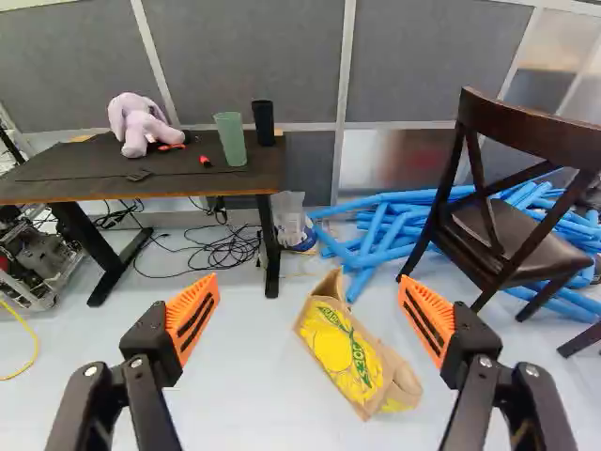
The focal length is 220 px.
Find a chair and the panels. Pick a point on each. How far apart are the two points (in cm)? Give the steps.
Chair: pixel (541, 132), depth ≈ 46.5 cm
Panels: pixel (254, 55), depth ≈ 96.3 cm
Offset in the image plane ≈ 92.2 cm
Depth offset = 96.3 − 46.5 = 49.8 cm
Distance = √(offset in the image plane² + depth offset²) = √(92.2² + 49.8²) = 104.8 cm
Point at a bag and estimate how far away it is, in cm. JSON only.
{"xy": [346, 351], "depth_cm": 78.8}
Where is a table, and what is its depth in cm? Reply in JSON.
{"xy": [70, 173], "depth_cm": 76.9}
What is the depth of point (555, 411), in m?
0.082
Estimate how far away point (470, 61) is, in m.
1.060
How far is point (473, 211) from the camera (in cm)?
89.5
